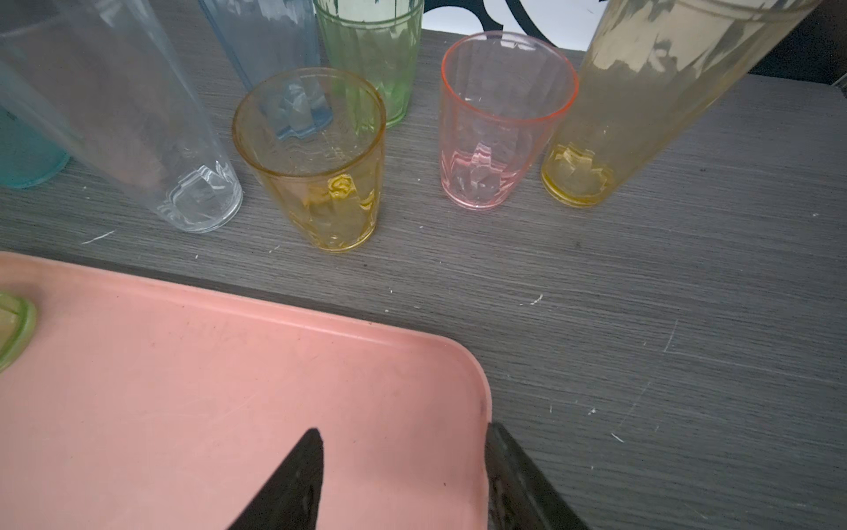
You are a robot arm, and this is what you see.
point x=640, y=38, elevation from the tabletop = 117 mm
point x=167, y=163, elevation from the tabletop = 66 mm
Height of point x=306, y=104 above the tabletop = 75 mm
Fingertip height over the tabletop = 96 mm
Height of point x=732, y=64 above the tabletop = 118 mm
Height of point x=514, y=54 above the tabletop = 83 mm
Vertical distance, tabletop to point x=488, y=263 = 0 mm
